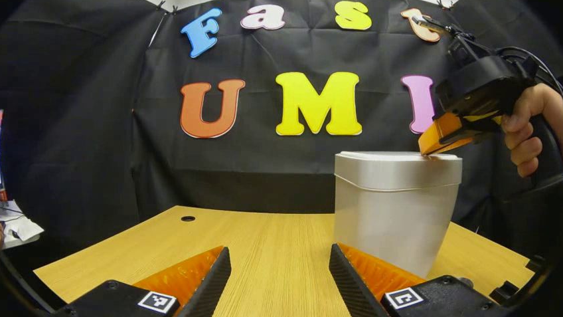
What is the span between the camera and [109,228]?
2.059ft

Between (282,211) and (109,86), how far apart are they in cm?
93.9

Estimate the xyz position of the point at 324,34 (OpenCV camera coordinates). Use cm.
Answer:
(19.0, -61.4, 76.1)

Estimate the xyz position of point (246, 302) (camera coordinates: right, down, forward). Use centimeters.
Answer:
(-5.8, 27.0, 27.3)

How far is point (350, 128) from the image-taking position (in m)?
0.732

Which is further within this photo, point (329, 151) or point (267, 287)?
point (329, 151)

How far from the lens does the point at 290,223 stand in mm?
637

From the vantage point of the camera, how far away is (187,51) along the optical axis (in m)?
0.809

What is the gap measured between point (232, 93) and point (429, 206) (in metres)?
0.786

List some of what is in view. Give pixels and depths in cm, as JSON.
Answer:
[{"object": "wooden worktop", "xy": [271, 249], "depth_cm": 46.8}, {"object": "single desktop garbage bin", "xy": [394, 209], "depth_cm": 23.9}]

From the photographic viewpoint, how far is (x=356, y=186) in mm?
274

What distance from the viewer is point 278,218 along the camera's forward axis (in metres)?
0.679

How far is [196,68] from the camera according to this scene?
81.6 centimetres

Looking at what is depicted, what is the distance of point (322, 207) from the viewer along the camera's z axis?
2.406 feet

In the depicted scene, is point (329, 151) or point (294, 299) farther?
point (329, 151)

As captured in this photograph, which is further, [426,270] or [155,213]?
[155,213]

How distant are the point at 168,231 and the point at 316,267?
16.37 inches

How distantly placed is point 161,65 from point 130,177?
1.983 feet
